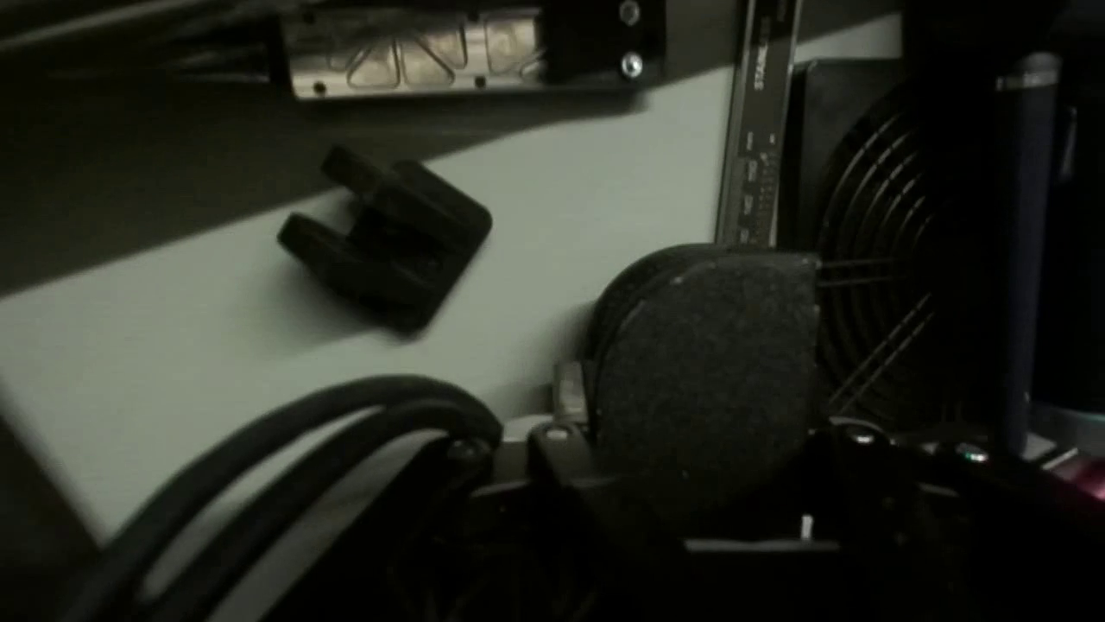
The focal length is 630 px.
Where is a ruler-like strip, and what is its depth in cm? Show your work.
Pixel: (759, 122)
Edge pixels: (729, 118), (786, 125)
Size in the image = √((786 - 729)² + (125 - 118)²) = 57 px
Physical size ≈ 1.7 cm
Distance from the camera = focal length × physical size / size in the image = 630 × 1.7 / 57 = 18.8 cm
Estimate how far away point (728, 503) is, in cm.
13.8
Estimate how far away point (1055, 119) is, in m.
0.165
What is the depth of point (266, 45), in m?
0.150
